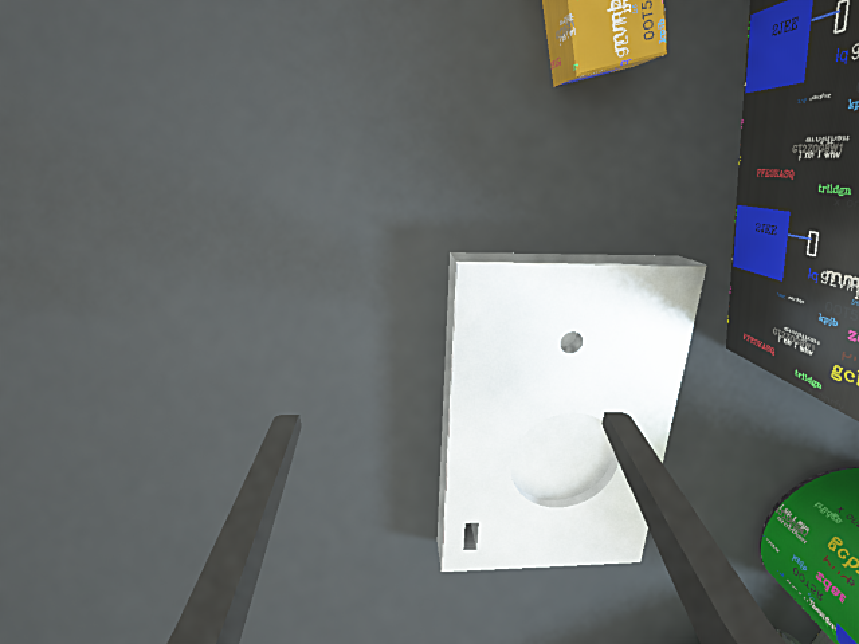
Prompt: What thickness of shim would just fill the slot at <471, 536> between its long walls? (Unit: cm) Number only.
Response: 0.6

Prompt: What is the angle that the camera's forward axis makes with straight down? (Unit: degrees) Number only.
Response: 20

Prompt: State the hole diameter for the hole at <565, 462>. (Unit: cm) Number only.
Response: 4.6

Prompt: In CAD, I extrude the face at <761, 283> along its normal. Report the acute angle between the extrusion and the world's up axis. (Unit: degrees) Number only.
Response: 90

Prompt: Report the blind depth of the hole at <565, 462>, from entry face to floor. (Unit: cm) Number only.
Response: 0.5

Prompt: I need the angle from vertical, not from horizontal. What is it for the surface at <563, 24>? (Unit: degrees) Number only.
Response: 0

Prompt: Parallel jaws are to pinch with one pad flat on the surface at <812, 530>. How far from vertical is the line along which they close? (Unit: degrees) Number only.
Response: 90

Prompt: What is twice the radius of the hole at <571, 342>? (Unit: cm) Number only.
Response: 0.9

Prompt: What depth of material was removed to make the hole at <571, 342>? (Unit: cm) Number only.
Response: 0.7

